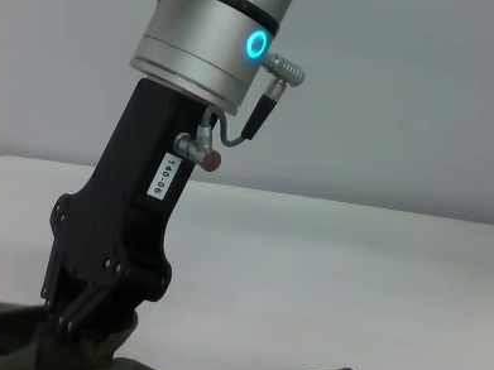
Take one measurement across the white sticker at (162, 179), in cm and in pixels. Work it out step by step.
Actual span ≈ 2.3 cm
Endpoints: (154, 197), (174, 155)
Apparent span = √((174 − 154)² + (197 − 155)²) = 47 px
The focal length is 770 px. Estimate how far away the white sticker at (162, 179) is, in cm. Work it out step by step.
Distance from the camera = focal length × actual span ÷ apparent span = 770 × 2.3 ÷ 47 = 37.7 cm
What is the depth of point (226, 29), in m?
0.370
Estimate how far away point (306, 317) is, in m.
0.562
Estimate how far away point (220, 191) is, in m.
0.801
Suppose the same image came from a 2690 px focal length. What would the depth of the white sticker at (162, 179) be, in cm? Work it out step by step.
Distance from the camera = focal length × actual span ÷ apparent span = 2690 × 2.3 ÷ 47 = 131.6 cm
